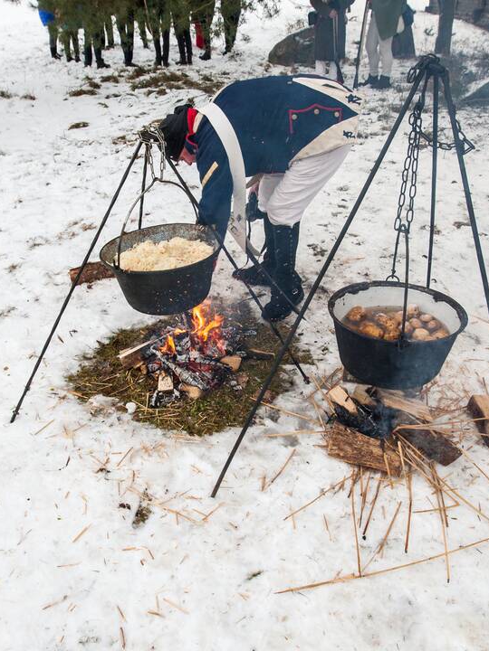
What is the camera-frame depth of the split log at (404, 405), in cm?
328.3
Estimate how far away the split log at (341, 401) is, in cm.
329.7
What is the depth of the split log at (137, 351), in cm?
378.9
